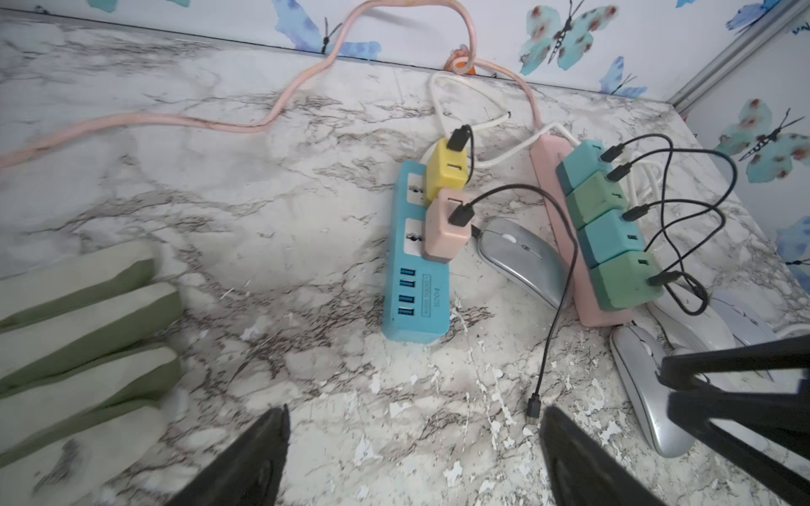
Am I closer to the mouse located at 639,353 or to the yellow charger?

The yellow charger.

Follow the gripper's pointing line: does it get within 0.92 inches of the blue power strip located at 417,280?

No.

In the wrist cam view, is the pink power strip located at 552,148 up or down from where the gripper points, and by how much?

Up: 1.6 inches.

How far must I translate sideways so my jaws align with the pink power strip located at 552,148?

Right: 7.2 inches.

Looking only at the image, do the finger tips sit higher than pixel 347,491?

Yes.

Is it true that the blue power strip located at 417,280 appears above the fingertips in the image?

Yes.

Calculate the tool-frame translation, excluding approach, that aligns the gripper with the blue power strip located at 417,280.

Right: 0.3 inches, down: 1.3 inches.

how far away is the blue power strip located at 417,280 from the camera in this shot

Approximately 9.2 inches.

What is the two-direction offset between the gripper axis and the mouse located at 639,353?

Right: 8.9 inches, down: 4.6 inches.

